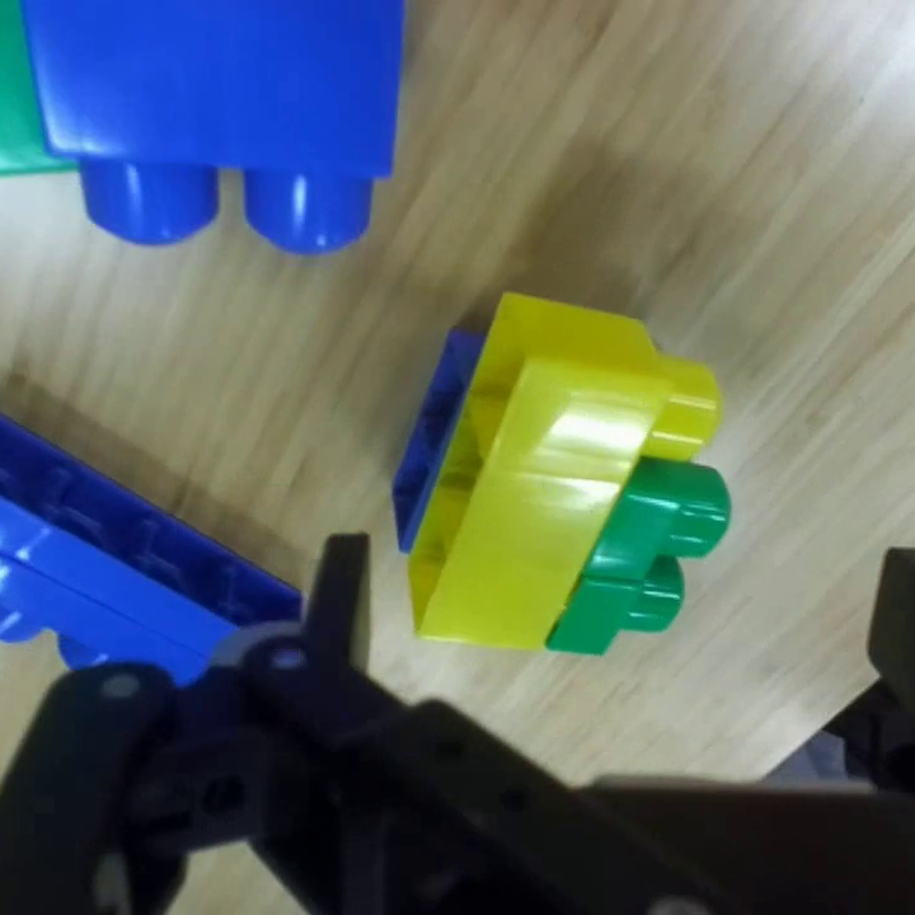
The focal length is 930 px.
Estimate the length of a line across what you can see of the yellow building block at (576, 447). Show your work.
Real size ≈ 9.0 cm
Opposite edges: (505, 646), (624, 318)
Size in pixels = √((624 - 505)² + (646 - 318)²) = 349 px
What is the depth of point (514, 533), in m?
0.220
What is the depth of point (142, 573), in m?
0.269
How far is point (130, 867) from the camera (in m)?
0.097
